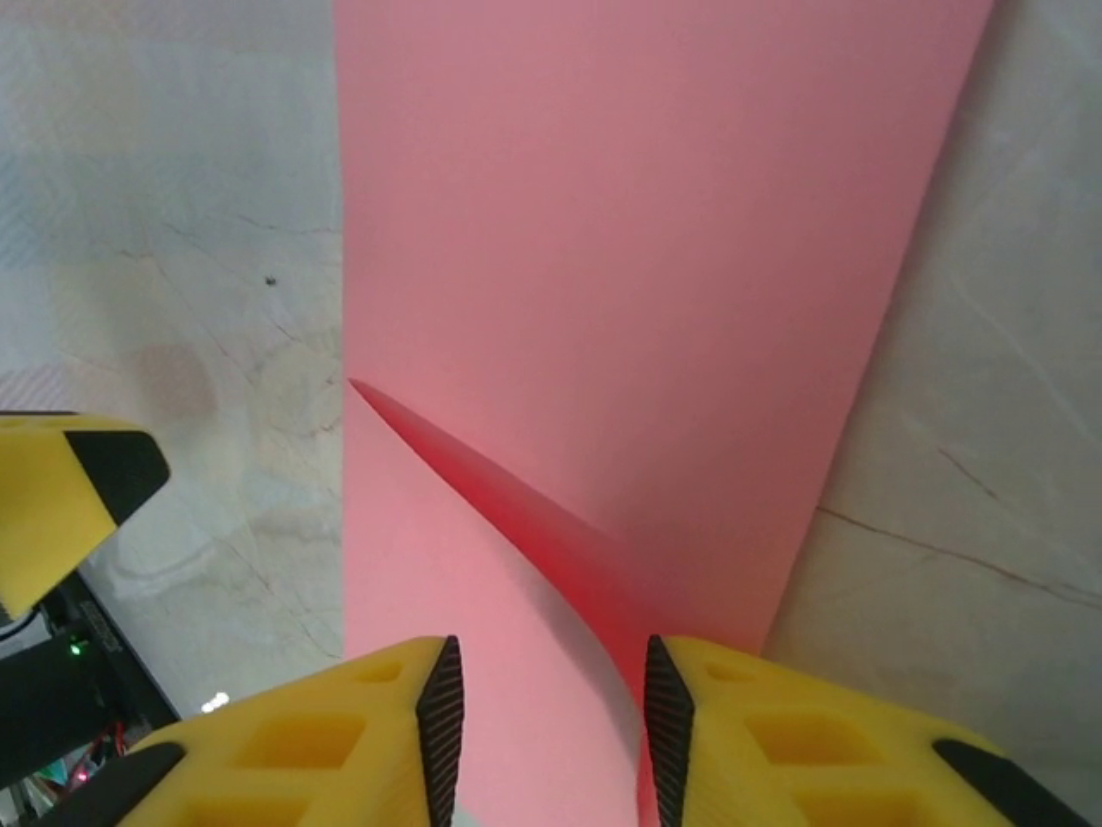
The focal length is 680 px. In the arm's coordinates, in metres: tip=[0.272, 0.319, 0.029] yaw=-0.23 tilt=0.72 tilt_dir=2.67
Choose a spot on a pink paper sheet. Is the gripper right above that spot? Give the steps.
Pink paper sheet: at (629, 214)
Where the gripper would land: (628, 612)
Error right in the image ≈ -0.001 m
Error up in the image ≈ 0.059 m
Image right, in the arm's axes = (cos(yaw), sin(yaw)) = (cos(-0.23), sin(-0.23)) = (0.974, -0.228)
Image up, in the arm's axes = (-sin(yaw), cos(yaw)) = (0.228, 0.974)
Move = error right × image right + error up × image up = -0.001 × (0.974, -0.228) + 0.059 × (0.228, 0.974) = (0.012, 0.058) m
New position = tip + move = (0.272, 0.319) + (0.012, 0.058) = (0.284, 0.377) m
Length of the move = √(0.012² + 0.058²) = 0.059 m
Lined up (within 0.02 m)? 0.059 ≥ 0.02, so no
